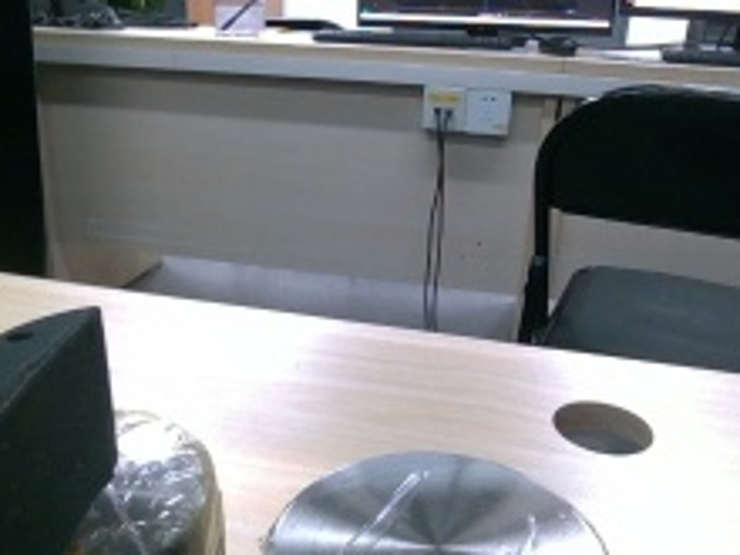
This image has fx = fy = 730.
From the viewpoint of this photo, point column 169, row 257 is 1793mm away.
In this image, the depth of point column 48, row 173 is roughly 1792mm.
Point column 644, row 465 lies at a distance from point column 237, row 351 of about 262mm.
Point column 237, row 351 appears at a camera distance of 491mm.
